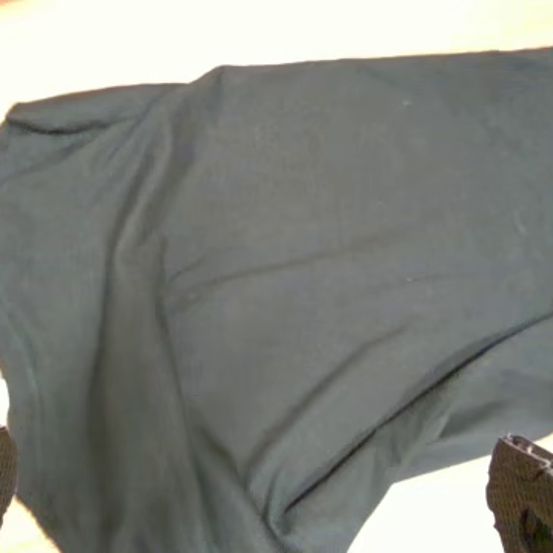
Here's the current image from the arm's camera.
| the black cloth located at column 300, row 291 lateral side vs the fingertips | right |
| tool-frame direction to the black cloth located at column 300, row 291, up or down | down |
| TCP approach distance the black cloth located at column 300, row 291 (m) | 0.321 |
